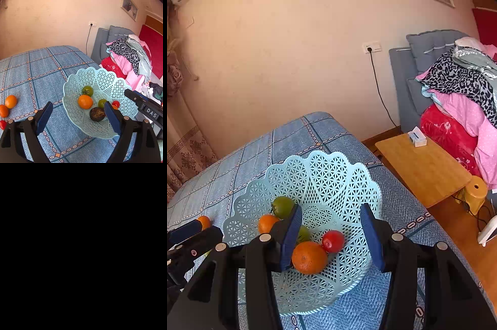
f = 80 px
Operator: Say how much deeper the pale blue lattice basket seen at (110,80) sits than pixel (106,143).
Robot: Close to 4.6 inches.
Operator: Using depth, how far is the dark brown fruit seen at (97,113) from pixel (54,128)?
Robot: The distance is about 4.3 inches.
Operator: Is the blue checked tablecloth seen at (31,70) farther from the camera than the dark brown fruit seen at (97,113), or is it the other way around?
Robot: The blue checked tablecloth lies farther out.
